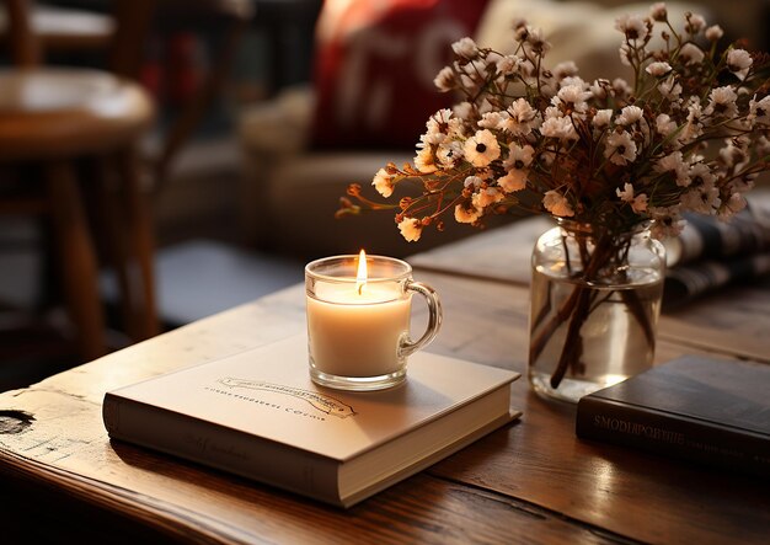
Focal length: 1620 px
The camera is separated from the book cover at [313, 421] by 110.7 centimeters.
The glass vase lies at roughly 123.3 centimeters from the camera.
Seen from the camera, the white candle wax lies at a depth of 116.9 centimeters.
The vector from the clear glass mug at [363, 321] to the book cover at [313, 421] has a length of 9.6 centimeters.
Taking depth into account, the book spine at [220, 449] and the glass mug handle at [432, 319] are 18.8 centimeters apart.
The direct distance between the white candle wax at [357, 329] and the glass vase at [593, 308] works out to 19.0 centimeters.
